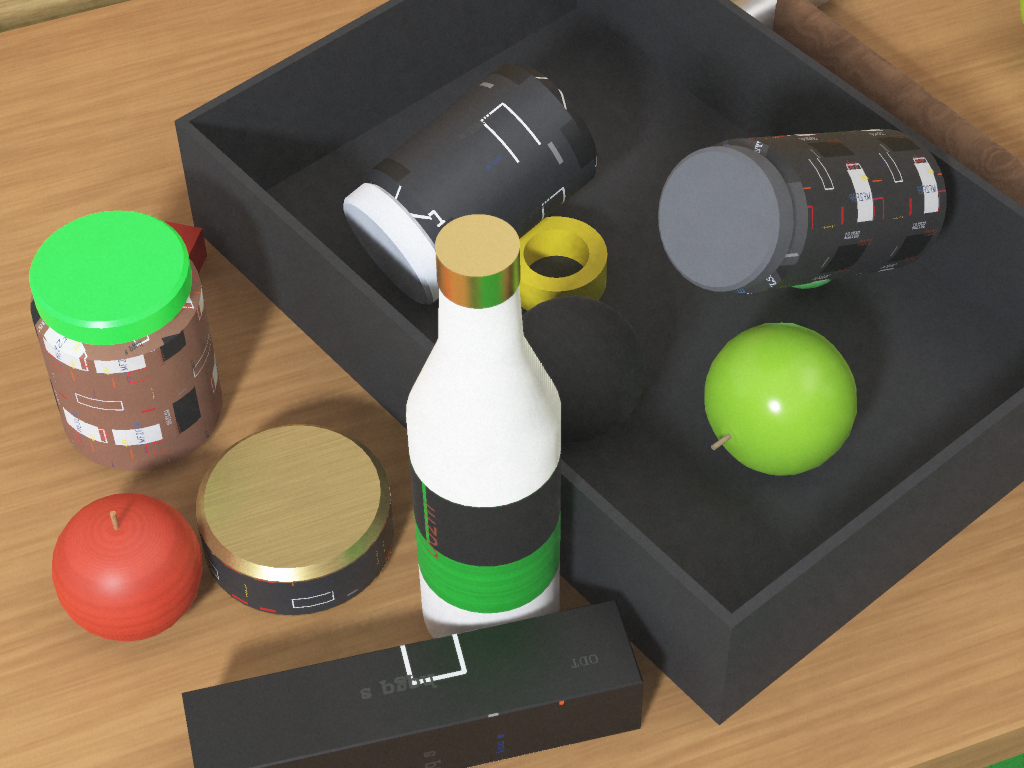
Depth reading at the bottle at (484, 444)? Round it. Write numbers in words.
seventy-nine centimetres
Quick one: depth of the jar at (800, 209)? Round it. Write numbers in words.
eighty-seven centimetres
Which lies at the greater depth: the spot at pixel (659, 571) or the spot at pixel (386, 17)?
the spot at pixel (386, 17)
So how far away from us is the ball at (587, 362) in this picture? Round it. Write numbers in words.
ninety-two centimetres
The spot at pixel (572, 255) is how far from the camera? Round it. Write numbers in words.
one hundred four centimetres
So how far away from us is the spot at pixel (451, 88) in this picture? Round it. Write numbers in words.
one hundred twelve centimetres
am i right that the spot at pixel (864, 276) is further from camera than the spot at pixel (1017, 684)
yep
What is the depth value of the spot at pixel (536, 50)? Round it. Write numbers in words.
one hundred fourteen centimetres
